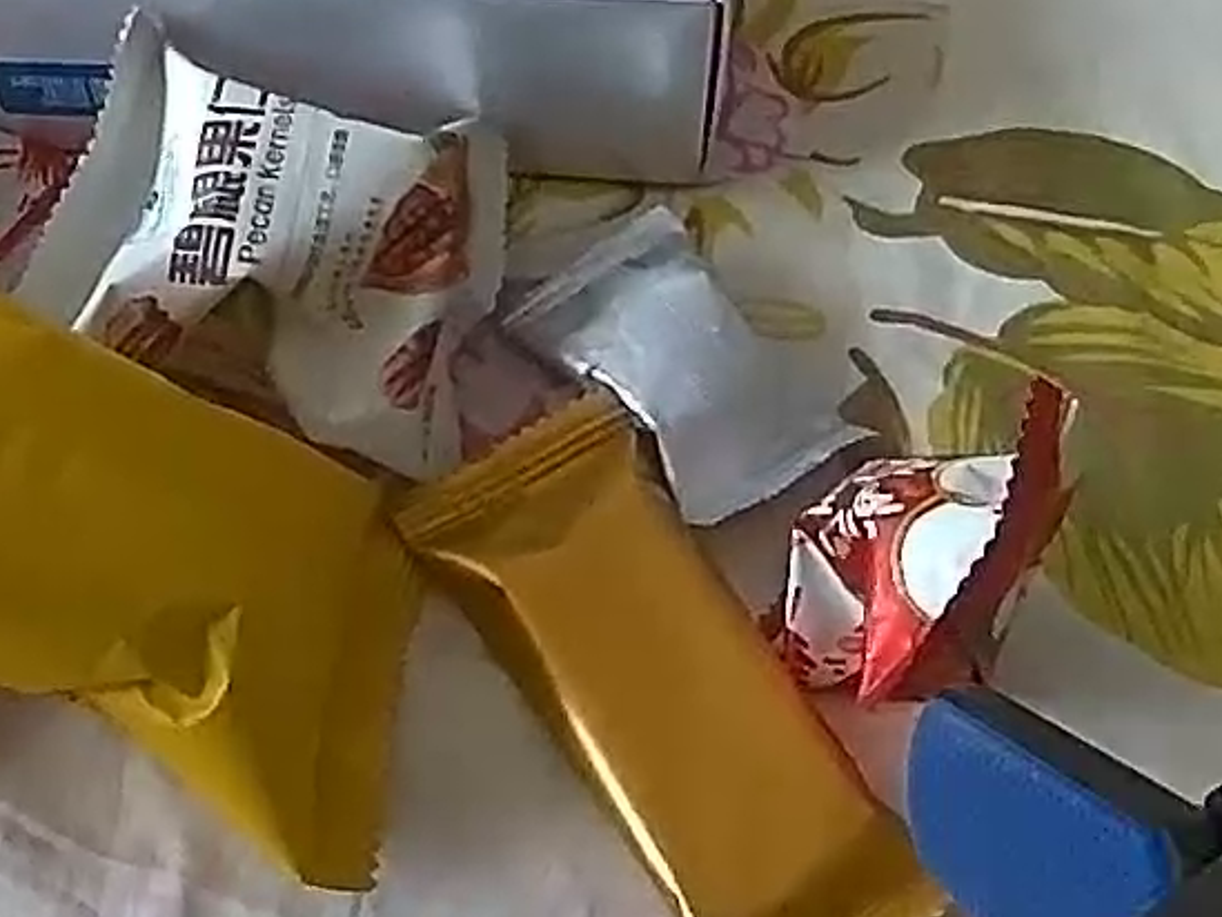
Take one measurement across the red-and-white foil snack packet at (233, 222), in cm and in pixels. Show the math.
True size ≈ 7.5 cm
Endpoints: (84, 167), (487, 316)
Apparent size = √((487 − 84)² + (316 − 167)²) = 430 px
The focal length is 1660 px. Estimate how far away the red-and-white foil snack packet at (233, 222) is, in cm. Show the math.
Depth = focal length × true size / apparent size = 1660 × 7.5 / 430 = 29.0 cm
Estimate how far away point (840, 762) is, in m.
0.23
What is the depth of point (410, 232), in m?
0.28
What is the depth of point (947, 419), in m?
0.29
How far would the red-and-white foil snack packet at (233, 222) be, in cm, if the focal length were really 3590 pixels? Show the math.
Depth = focal length × true size / apparent size = 3590 × 7.5 / 430 = 62.6 cm
